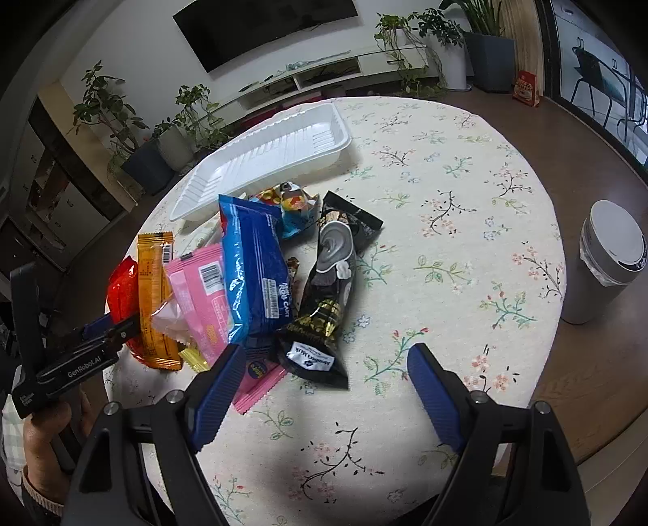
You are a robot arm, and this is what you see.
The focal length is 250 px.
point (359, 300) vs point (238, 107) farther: point (238, 107)
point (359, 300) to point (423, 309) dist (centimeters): 5
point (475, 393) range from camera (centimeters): 7
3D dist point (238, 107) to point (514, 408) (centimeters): 218
